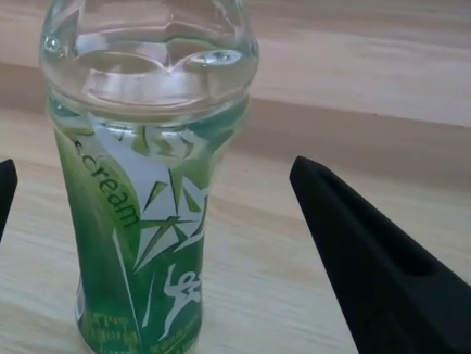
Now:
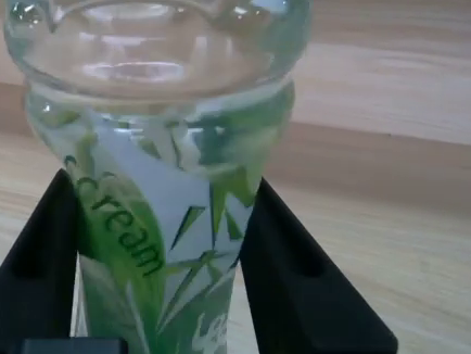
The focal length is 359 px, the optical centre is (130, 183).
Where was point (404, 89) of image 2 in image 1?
[386, 73]
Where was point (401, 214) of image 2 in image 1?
[372, 181]
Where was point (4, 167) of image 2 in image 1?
[31, 142]
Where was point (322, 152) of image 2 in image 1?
[311, 129]
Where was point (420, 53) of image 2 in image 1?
[400, 41]
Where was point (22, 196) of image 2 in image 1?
[43, 165]
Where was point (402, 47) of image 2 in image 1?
[384, 35]
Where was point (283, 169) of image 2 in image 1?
[275, 144]
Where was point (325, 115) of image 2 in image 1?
[315, 96]
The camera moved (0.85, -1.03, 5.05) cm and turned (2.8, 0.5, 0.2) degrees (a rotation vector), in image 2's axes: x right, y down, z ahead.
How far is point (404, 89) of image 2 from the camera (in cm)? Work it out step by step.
Match in image 1: (386, 73)
Lens distortion: small
Without the rotation = (386, 73) rotated by (-2.8, -0.5, -0.2) degrees = (378, 92)
Parallax in x = 378 - 404 = -26 px
Pixels from centre = 378 - 130 = 248 px
Depth = (focal length * move right - pixels from centre * move ahead) / parallax = (359 * 0.85 - 248 * 5.05) / (-26) = (305.15 - 1252.4) / (-26) = -947.25 / (-26) = 36.4 cm
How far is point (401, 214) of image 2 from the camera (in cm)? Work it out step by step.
Match in image 1: (372, 181)
Lens distortion: small
Without the rotation = (372, 181) rotated by (-2.8, -0.5, -0.2) degrees = (368, 198)
Parallax in x = 368 - 401 = -33 px
Pixels from centre = 368 - 130 = 238 px
Depth = (focal length * move right - pixels from centre * move ahead) / parallax = (359 * 0.85 - 238 * 5.05) / (-33) = (305.15 - 1201.9) / (-33) = -896.75 / (-33) = 27.2 cm
